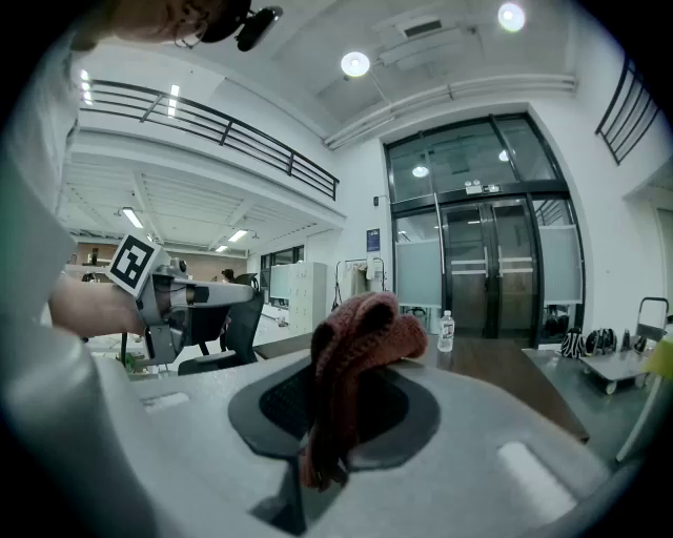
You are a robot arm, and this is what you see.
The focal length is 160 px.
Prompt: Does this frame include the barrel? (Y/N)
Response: N

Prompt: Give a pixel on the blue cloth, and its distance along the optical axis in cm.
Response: I don't see the blue cloth anywhere in the frame.

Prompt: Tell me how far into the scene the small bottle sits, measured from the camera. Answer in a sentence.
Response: The distance from the camera to the small bottle comes out to 63 centimeters.

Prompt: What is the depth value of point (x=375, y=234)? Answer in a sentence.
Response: Relative to the camera, point (x=375, y=234) sits at a depth of 296 centimeters.

